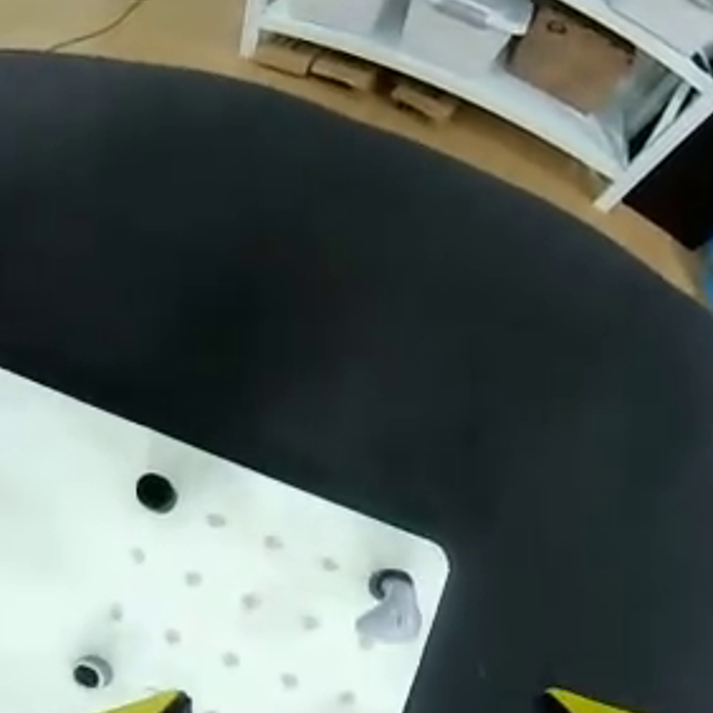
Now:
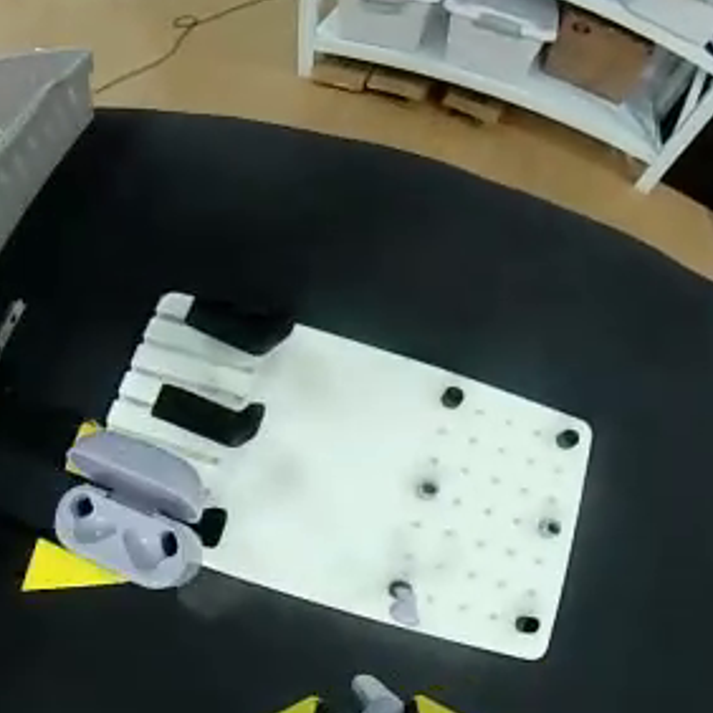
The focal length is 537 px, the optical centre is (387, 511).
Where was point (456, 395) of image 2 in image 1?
[159, 489]
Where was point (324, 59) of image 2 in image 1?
[271, 39]
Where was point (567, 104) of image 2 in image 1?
[528, 108]
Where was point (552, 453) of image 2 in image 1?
[357, 608]
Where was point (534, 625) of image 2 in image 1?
out of view
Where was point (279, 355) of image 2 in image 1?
out of view
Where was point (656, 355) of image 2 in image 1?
[595, 412]
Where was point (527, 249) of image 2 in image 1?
[381, 213]
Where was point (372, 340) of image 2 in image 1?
[54, 372]
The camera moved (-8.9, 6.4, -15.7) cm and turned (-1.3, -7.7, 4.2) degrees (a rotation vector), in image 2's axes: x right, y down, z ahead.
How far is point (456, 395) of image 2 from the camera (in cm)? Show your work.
Match in image 1: (159, 489)
Lens distortion: too large to triangulate
Depth ~ 31.3 cm
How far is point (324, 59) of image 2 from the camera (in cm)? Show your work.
Match in image 1: (271, 39)
Lens distortion: too large to triangulate
Depth ~ 121.3 cm
